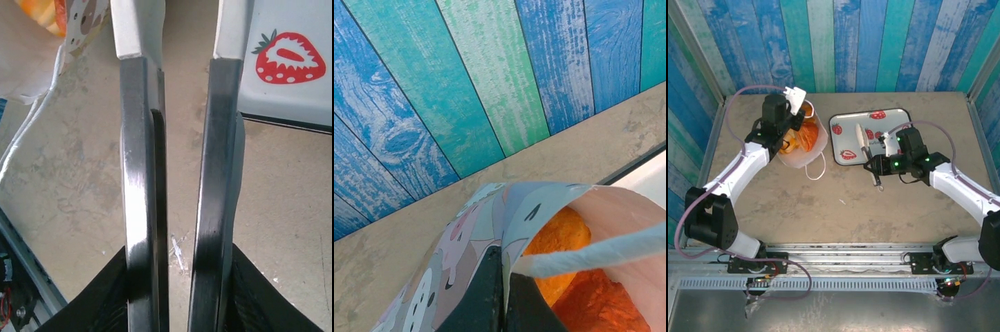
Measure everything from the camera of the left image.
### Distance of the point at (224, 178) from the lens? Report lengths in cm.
roughly 7.7 cm

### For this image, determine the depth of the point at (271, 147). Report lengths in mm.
roughly 227 mm

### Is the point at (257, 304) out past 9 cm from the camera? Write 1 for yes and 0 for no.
0

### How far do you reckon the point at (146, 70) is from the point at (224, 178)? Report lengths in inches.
roughly 1.5 in

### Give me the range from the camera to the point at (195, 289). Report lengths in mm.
roughly 77 mm

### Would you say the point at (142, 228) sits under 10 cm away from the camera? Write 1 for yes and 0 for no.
1

